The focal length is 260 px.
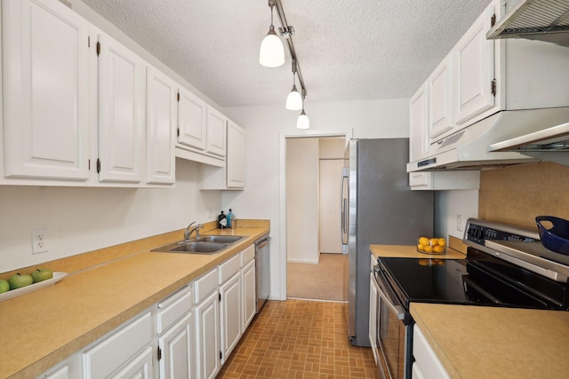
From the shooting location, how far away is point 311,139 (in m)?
4.73

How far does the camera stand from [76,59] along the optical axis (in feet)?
3.71

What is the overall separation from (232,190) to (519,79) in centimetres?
284

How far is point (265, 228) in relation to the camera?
3.21 metres

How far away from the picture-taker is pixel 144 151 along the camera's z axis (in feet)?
5.11

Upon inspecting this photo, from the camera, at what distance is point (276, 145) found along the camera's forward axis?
3.31 meters

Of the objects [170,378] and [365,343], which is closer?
[170,378]

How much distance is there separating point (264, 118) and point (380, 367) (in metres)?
2.83

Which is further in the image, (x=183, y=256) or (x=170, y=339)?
(x=183, y=256)

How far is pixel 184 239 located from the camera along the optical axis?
2453mm

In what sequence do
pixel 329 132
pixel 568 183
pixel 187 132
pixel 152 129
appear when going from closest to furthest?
pixel 568 183, pixel 152 129, pixel 187 132, pixel 329 132

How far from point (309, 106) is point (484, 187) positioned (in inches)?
82.8

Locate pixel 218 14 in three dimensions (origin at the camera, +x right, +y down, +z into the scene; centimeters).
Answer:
(-42, -111, 162)

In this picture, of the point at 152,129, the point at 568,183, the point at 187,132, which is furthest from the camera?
the point at 187,132

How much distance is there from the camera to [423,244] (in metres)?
2.01

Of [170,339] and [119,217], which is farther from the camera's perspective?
[119,217]

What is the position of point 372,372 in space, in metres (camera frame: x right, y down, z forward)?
(0.68, 1.43, 1.99)

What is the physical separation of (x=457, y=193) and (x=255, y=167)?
2.22 m

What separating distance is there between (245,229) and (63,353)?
2.37 m

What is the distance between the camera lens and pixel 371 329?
84.0 inches

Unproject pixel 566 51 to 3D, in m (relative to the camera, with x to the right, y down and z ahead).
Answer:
(1.11, -0.54, 1.01)

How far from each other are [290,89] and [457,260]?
7.34ft

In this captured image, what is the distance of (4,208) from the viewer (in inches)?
45.2
